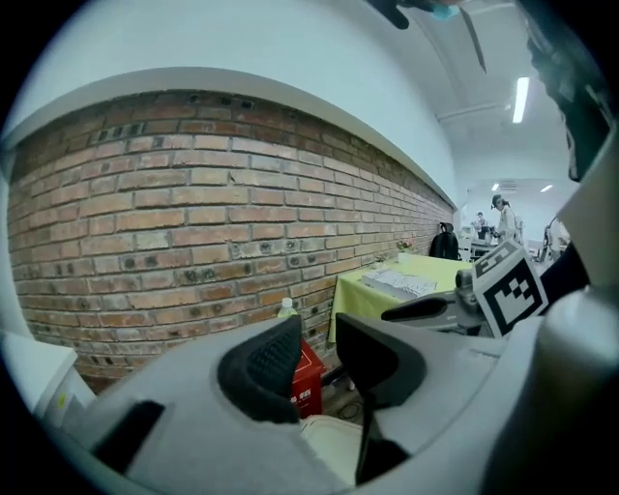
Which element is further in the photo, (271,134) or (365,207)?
(365,207)

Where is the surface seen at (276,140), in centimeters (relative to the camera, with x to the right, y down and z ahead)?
(-13.1, -37.6, 45.5)

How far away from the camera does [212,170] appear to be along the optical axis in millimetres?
363

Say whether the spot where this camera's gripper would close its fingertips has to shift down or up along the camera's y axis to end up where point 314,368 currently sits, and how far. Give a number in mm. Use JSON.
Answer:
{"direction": "down", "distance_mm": 354}

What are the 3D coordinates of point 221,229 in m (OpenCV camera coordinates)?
(-0.274, -0.046, 0.398)

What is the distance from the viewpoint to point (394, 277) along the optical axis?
508 mm

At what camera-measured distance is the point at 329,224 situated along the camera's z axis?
618mm

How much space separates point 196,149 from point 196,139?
3.4 cm

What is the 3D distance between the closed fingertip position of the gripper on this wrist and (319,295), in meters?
0.541

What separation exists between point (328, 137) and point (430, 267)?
87.2 cm

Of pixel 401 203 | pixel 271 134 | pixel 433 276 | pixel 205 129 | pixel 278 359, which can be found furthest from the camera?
pixel 401 203

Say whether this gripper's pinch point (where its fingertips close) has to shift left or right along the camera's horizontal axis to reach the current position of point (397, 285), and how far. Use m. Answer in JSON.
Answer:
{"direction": "right", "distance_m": 0.275}

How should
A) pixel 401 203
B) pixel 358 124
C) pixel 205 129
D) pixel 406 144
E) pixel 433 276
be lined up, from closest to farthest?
pixel 205 129 < pixel 358 124 < pixel 433 276 < pixel 406 144 < pixel 401 203

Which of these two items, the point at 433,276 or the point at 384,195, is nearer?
the point at 433,276

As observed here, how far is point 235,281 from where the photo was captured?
0.432 m

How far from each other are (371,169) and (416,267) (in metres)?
0.613

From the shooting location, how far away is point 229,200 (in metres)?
0.402

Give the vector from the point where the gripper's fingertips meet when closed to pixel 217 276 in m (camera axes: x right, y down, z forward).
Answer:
(-0.301, 0.043, 0.290)

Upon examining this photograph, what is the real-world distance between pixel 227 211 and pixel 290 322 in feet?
1.384

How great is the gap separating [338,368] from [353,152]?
1258 mm

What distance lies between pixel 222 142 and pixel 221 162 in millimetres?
72

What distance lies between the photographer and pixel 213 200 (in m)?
0.376

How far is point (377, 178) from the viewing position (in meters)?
0.785

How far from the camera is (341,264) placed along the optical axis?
68.0 cm

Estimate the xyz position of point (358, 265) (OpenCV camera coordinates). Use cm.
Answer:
(24.1, 10.8, 74.4)

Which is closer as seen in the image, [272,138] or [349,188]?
[272,138]

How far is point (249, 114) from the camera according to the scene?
387mm
